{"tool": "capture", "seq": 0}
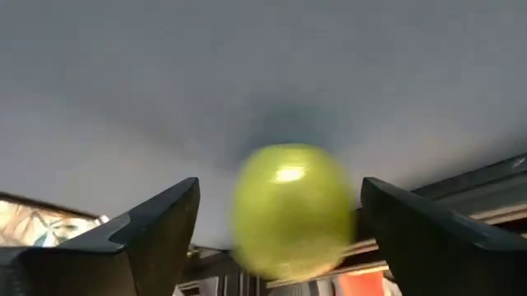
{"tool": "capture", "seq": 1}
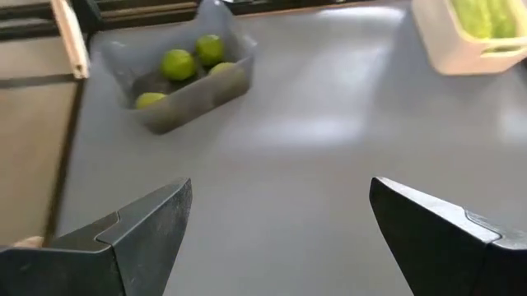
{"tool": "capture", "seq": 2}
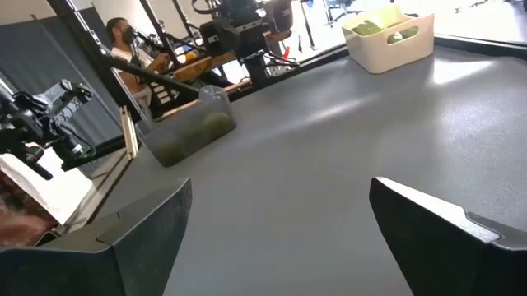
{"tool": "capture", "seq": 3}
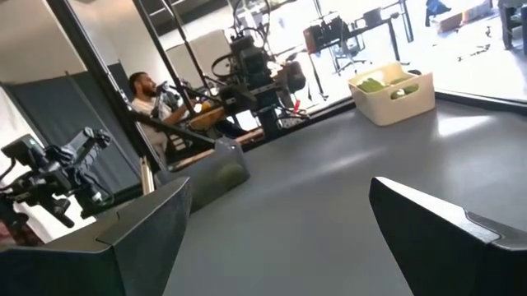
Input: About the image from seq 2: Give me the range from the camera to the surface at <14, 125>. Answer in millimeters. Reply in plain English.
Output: Depth: 599 millimetres.
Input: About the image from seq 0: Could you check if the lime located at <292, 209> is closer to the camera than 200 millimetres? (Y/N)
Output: Y
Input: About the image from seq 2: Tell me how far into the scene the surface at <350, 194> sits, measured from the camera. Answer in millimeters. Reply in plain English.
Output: About 297 millimetres from the camera.
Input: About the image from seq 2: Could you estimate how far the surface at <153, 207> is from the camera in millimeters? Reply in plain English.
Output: It's roughly 78 millimetres from the lens.
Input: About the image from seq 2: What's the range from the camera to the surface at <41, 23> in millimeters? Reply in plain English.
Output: Approximately 2941 millimetres.
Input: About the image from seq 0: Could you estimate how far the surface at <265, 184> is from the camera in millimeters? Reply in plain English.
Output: The camera is 98 millimetres from the surface at <265, 184>.
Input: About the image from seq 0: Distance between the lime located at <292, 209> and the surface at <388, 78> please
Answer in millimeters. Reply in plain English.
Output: approx 55 millimetres
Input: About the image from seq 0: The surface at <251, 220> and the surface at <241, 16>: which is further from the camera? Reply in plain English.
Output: The surface at <251, 220> lies farther out.
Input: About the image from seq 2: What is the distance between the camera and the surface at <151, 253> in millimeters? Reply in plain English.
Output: I'd say 75 millimetres.
